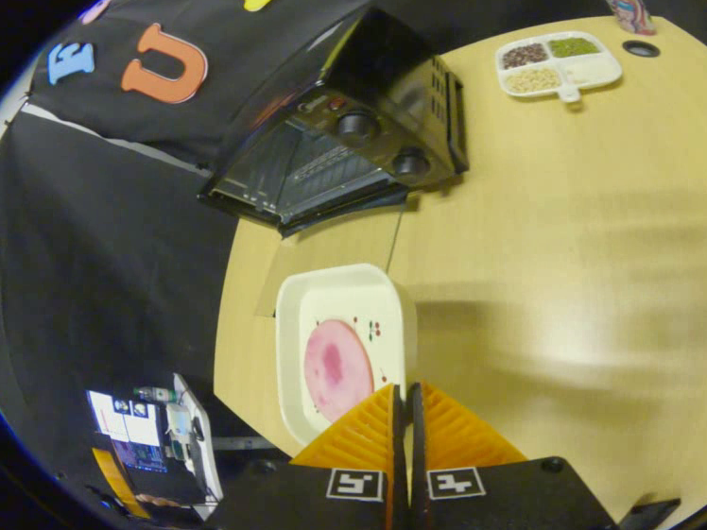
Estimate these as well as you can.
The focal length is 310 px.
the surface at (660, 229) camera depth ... 14.3 cm.
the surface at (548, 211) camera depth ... 22.7 cm.
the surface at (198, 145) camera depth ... 71.2 cm.
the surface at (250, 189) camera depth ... 45.0 cm.
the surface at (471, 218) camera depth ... 29.1 cm.
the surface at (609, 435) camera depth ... 13.1 cm.
